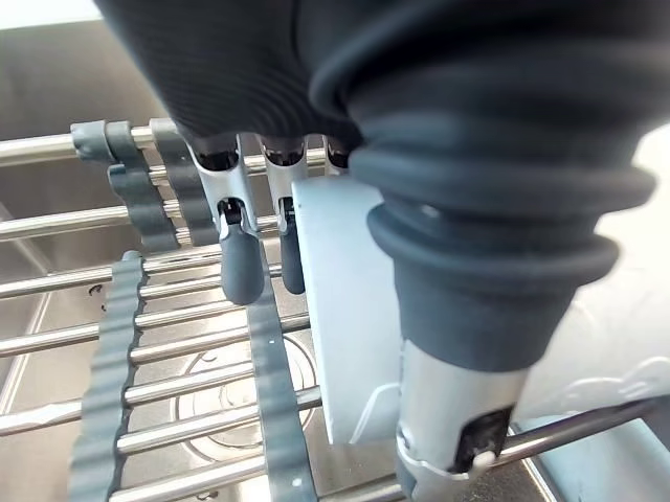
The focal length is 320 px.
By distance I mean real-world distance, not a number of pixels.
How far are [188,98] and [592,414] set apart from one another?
0.461 ft

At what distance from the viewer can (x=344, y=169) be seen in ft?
0.43

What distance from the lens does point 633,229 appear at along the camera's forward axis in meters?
0.09

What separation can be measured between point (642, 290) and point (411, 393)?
73 mm

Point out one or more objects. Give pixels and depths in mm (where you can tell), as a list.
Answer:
- wire rack [158, 346]
- cup [351, 315]: 85 mm

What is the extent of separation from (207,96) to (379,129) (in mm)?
37

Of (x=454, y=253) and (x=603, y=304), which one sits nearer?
(x=454, y=253)

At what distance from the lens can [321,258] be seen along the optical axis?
0.09m

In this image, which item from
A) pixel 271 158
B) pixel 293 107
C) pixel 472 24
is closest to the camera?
pixel 472 24

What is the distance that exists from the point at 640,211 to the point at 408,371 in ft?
0.26

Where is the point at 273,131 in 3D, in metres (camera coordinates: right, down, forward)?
(-0.017, -0.032, 0.079)

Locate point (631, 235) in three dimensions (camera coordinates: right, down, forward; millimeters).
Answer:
(79, -7, 87)

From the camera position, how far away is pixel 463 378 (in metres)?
0.06

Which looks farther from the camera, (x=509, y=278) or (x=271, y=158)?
(x=271, y=158)

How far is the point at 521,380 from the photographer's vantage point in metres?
0.06

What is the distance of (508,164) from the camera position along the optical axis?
0.04 metres

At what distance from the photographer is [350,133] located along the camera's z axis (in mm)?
92

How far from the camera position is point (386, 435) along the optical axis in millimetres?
90
